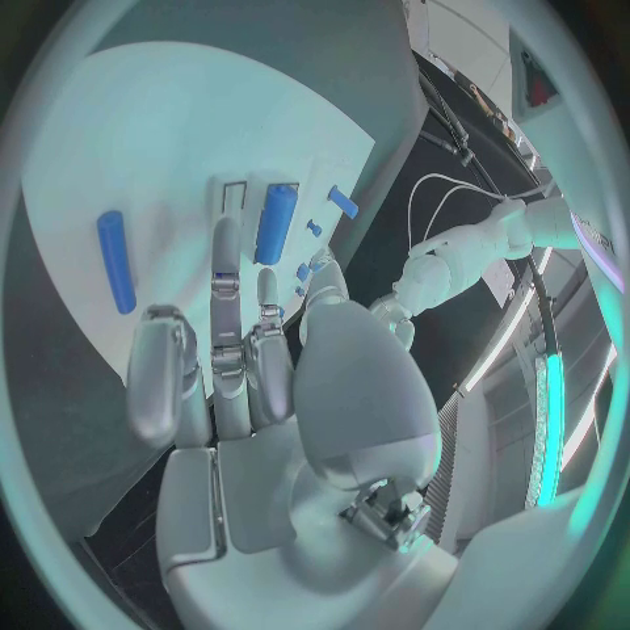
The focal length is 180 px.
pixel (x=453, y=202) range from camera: 48.3 cm
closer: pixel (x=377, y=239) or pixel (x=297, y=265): pixel (x=297, y=265)
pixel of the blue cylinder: (x=273, y=223)
